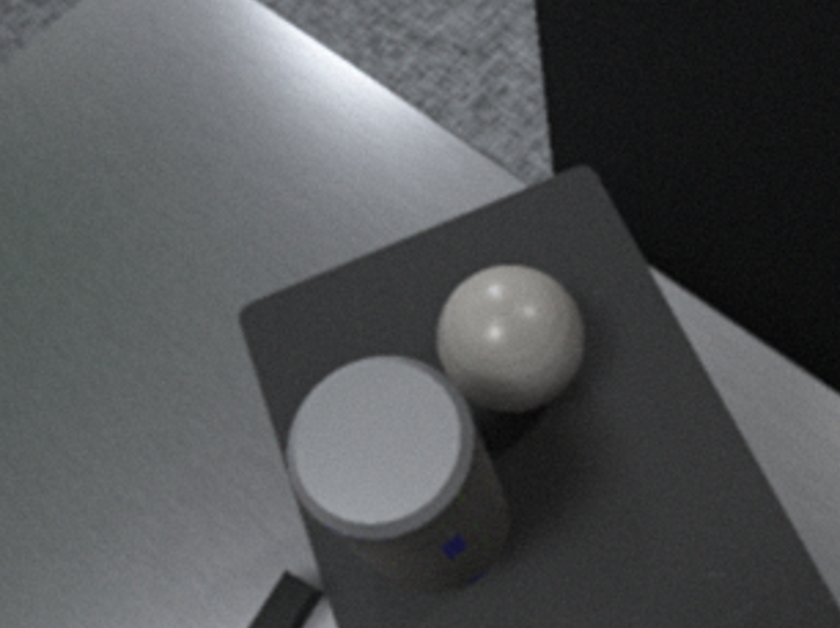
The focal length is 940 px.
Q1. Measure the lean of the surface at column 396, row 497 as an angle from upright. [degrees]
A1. 90

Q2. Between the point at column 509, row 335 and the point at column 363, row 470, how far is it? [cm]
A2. 10.4

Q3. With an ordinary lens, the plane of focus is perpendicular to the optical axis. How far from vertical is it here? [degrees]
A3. 62

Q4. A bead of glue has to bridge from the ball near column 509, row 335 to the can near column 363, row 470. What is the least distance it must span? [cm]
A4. 1.9

